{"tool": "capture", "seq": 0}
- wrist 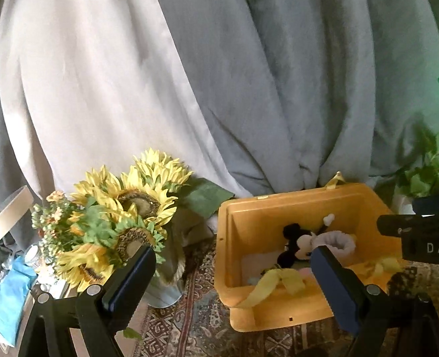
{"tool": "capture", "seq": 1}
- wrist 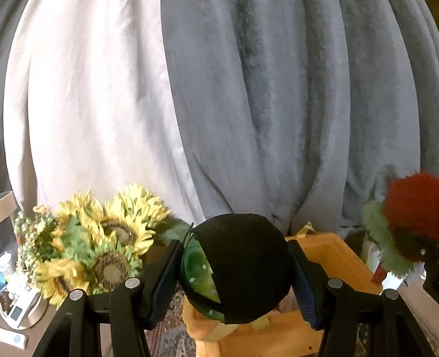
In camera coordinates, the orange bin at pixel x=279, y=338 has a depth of 219 millimetres.
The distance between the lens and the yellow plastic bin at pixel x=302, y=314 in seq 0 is 256 millimetres.
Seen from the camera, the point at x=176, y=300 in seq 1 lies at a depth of 388 millimetres.
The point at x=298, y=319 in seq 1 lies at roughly 197 millimetres from the camera.
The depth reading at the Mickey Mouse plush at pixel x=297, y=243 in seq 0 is 338 millimetres.
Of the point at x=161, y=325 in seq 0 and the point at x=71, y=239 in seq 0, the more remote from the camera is the point at x=161, y=325 in seq 0.
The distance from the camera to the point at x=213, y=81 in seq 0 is 320 millimetres.
